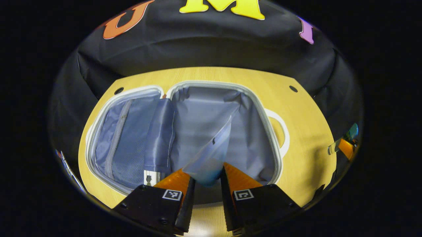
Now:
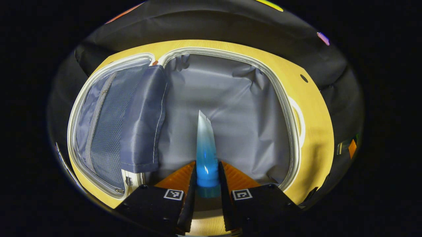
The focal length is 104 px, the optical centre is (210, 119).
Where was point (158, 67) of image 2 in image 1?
[167, 100]
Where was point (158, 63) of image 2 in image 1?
[166, 96]
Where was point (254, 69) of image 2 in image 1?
[240, 94]
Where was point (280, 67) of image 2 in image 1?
[268, 83]
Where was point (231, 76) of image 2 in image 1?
[223, 102]
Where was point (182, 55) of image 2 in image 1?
[183, 88]
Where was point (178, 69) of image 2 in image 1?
[181, 100]
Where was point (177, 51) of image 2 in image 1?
[179, 85]
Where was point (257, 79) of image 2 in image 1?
[243, 101]
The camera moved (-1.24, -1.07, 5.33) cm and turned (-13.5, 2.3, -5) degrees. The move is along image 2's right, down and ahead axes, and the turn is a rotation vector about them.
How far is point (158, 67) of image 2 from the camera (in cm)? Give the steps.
Same point in image 1: (167, 100)
Lens distortion: too large to triangulate
Depth by eye ≈ 11.4 cm
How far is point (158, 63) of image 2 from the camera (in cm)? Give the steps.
Same point in image 1: (166, 96)
Lens distortion: too large to triangulate
Depth by eye ≈ 12.1 cm
